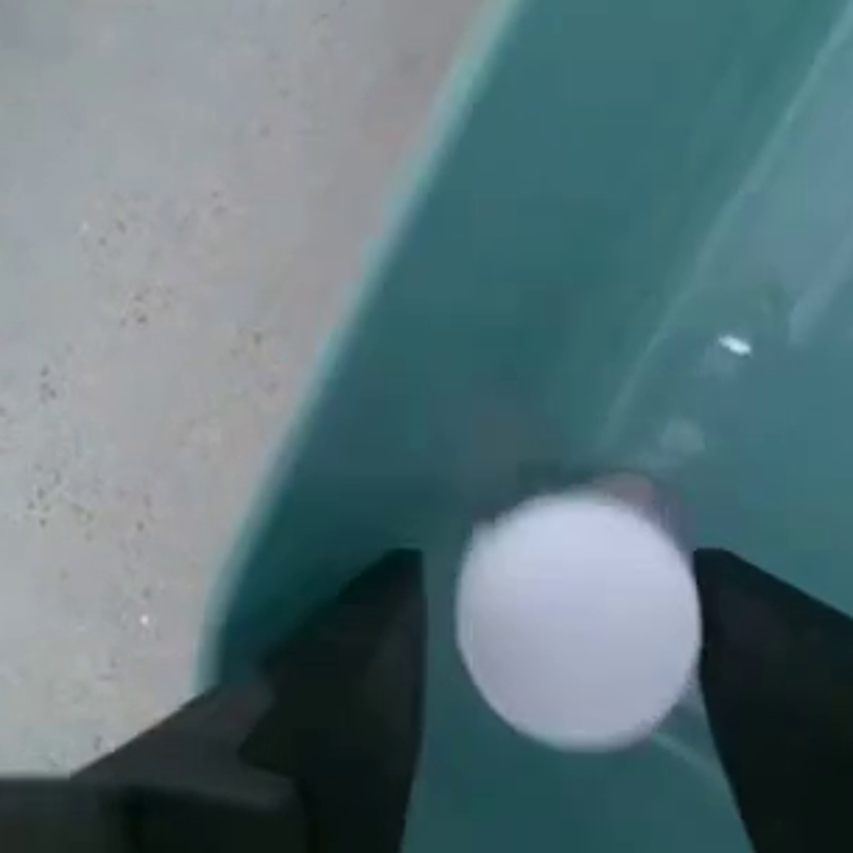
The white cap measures 26 mm across.
